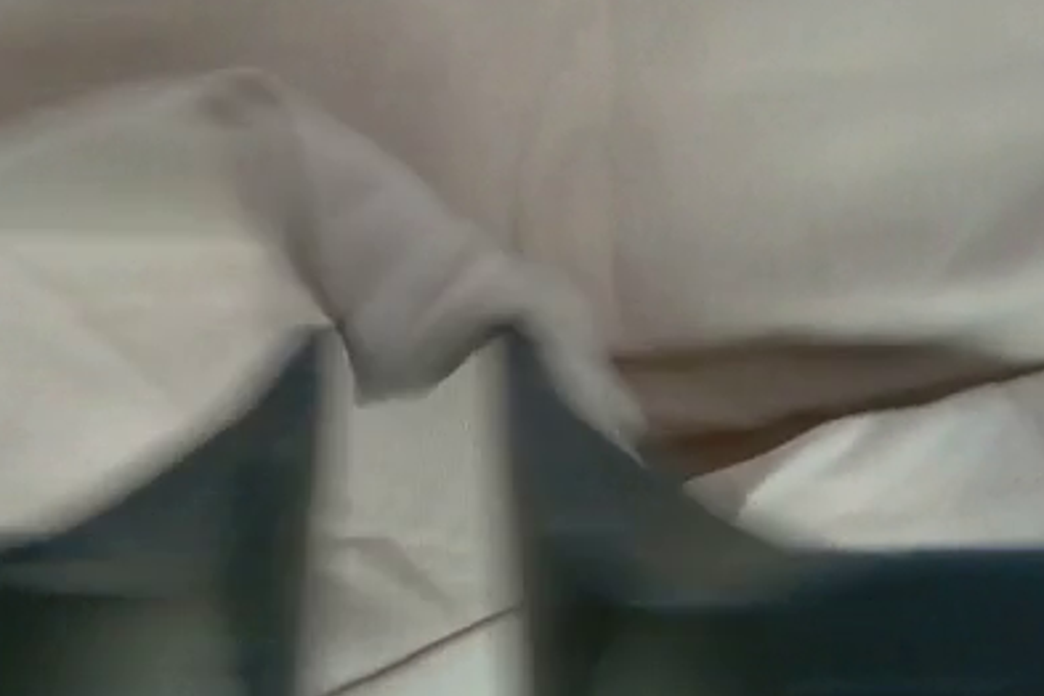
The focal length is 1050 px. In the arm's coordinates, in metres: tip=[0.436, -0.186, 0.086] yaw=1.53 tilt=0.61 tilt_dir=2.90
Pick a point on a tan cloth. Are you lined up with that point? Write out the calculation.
Tan cloth: pixel (864, 99)
Spot straight below the gripper: (374, 238)
Gap right in the picture: about 0.105 m
Gap up in the picture: about 0.023 m
Picture right, in the arm's axes = (cos(yaw), sin(yaw)) = (cos(1.53), sin(1.53)) = (0.041, 0.999)
Picture up, in the arm's axes = (-sin(yaw), cos(yaw)) = (-0.999, 0.041)
Move = gap right * picture right + gap up * picture up = 0.105 * (0.041, 0.999) + 0.023 * (-0.999, 0.041) = (-0.019, 0.106) m
Target = tip + move = (0.436, -0.186) + (-0.019, 0.106) = (0.417, -0.080) m
Length of the move = sqrt((-0.019)^2 + 0.106^2) = 0.108 m
Lined up (within 0.02 m)? 0.108 >= 0.02, so no
